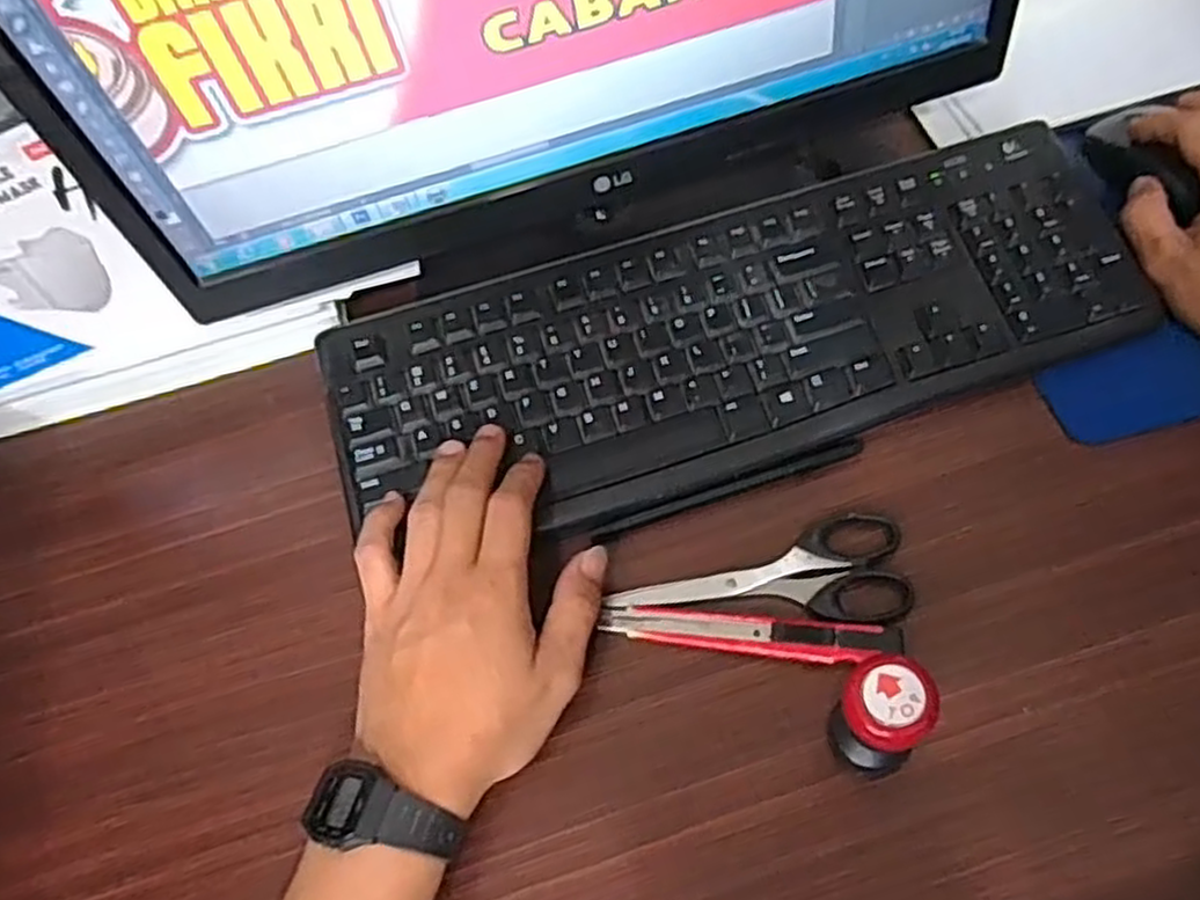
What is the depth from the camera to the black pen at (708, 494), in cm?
43.6
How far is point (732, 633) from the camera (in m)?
0.393
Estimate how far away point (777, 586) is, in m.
0.408
